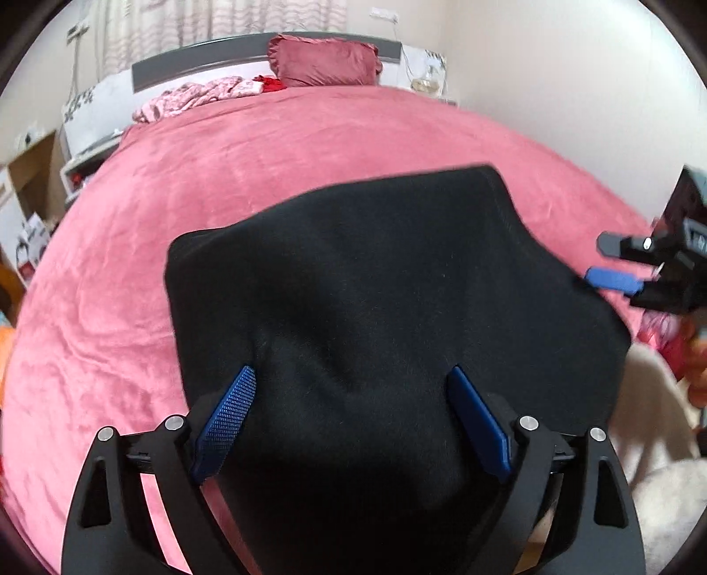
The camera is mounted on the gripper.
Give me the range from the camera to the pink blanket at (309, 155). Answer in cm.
Maybe 36.8 cm.
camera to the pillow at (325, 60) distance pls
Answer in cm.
The pillow at (325, 60) sits about 119.4 cm away.
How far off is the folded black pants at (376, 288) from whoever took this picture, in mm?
Approximately 134 mm.
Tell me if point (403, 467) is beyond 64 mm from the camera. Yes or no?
Yes
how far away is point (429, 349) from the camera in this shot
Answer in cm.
Roughly 12.7 cm from the viewpoint.
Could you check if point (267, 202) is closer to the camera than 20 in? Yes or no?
Yes
